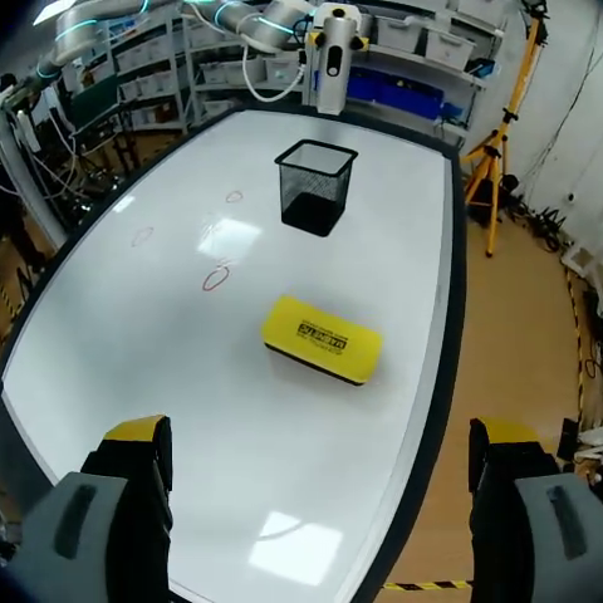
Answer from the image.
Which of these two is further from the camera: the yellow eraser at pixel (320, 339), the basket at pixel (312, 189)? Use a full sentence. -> Between the yellow eraser at pixel (320, 339) and the basket at pixel (312, 189), the greater distance from the camera belongs to the basket.
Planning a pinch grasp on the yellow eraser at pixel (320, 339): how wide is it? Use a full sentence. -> The width across the yellow eraser at pixel (320, 339) works out to 5.2 cm.
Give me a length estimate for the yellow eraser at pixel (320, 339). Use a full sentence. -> In the real world, the longest dimension of the yellow eraser at pixel (320, 339) is about 10.8 cm.
